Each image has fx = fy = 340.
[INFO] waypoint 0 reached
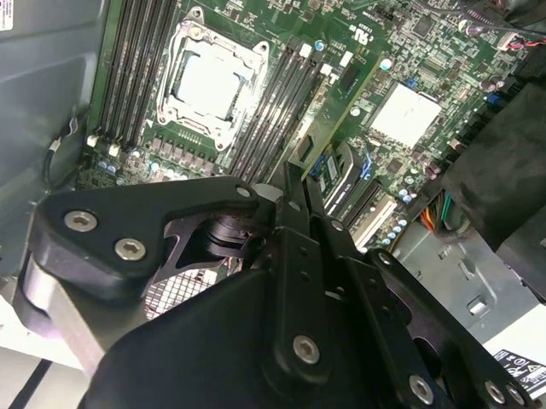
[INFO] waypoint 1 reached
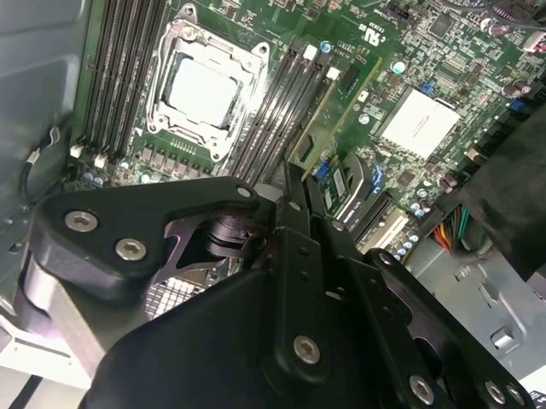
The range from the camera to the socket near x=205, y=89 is 25.3 cm.
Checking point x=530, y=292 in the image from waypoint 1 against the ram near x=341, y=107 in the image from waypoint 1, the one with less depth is point x=530, y=292 in the image from waypoint 1.
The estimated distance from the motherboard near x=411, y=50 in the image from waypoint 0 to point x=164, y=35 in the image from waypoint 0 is 19.5 cm.
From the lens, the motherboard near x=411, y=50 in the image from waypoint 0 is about 26.4 cm away.
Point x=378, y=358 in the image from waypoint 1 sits 7.1 cm from the camera.
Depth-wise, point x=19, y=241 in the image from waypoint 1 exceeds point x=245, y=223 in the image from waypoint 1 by 13.2 cm.
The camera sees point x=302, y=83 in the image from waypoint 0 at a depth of 28.0 cm.
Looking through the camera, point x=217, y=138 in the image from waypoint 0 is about 30.9 cm away.
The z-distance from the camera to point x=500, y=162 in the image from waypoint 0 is 24.0 cm.
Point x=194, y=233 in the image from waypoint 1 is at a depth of 10.8 cm.
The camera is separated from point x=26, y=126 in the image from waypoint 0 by 22.7 cm.
